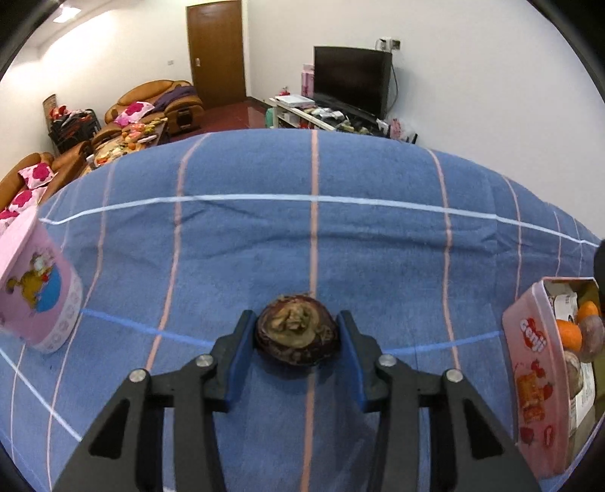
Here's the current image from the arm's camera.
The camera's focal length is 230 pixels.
Find how much deeper the point at column 248, row 204 is than the dark mangosteen seen at column 297, row 329 in this image. In millimetres, please. Roughly is fine. Reply in plain English.
About 38 millimeters further away.
Which is nearer to the camera, would you say: the point at column 348, row 100 or the blue checked cloth seen at column 377, row 242? Reply in plain English.
Going with the blue checked cloth seen at column 377, row 242.
Okay, how far behind the point at column 235, row 287 does the point at column 192, row 94 sit in millimetres? Roughly is fine. Reply in plain English.
Roughly 2172 millimeters.
Along the viewing direction, how far away is the point at column 464, row 306 in millimetres? Roughly is fine. Reply in plain English.
128 millimeters.
How far is the point at column 425, row 281 from where the picture was taken in millimetres? Roughly is fine. Reply in plain English.
Roughly 132 millimeters.
I want to know how far the dark mangosteen seen at column 297, row 329 is from the blue checked cloth seen at column 377, row 242. In millimetres, please. Roughly is fine. Reply in plain English.
Straight line: 72 millimeters.
Looking at this photo, what's the depth of the point at column 441, row 349 in millimetres? Roughly is fine. Reply in plain English.
Roughly 113 millimeters from the viewpoint.
